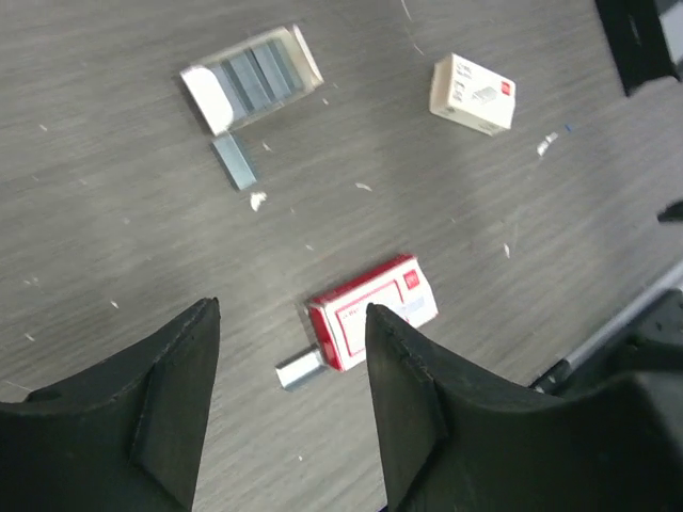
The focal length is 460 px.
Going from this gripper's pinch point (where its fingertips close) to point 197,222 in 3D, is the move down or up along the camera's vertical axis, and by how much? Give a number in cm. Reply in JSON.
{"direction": "up", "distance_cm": 3.5}

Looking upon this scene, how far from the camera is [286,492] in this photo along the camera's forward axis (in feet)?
0.774

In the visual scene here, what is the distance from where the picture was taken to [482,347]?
0.314 m

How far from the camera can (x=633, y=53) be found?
1.256 ft

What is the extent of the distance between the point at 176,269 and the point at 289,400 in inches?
3.54

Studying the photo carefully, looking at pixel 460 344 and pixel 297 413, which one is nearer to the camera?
pixel 297 413

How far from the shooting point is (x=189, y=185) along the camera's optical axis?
0.686 feet

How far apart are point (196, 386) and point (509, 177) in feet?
0.926

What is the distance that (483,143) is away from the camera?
315mm

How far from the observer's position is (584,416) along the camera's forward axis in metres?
0.040

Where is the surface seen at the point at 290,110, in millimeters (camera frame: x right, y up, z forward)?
(-27, 75, 238)

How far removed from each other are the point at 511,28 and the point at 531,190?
0.113 m

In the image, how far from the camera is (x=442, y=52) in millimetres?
295

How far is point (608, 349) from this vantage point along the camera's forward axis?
1.256 ft

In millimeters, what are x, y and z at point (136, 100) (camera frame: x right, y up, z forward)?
(-91, 69, 196)

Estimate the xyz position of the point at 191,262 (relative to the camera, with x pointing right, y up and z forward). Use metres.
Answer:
(-0.070, -0.003, 0.209)

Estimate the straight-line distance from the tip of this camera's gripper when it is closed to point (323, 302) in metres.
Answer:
0.088

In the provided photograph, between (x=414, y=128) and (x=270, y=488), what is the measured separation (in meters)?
0.217

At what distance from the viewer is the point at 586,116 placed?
1.238 feet

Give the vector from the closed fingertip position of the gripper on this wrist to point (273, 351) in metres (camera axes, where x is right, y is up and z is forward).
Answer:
(-0.018, -0.030, 0.084)

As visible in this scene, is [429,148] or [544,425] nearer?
[544,425]

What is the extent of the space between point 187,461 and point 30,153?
148 millimetres

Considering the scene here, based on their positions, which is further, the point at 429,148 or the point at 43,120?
the point at 429,148

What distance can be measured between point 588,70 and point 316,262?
28.7cm

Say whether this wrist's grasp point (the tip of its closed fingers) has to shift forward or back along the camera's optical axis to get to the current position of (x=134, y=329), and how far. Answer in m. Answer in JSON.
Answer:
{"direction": "forward", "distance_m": 0.047}

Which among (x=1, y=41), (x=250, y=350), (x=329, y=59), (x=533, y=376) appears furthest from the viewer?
(x=533, y=376)

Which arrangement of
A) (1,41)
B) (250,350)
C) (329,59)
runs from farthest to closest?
(329,59) > (250,350) > (1,41)
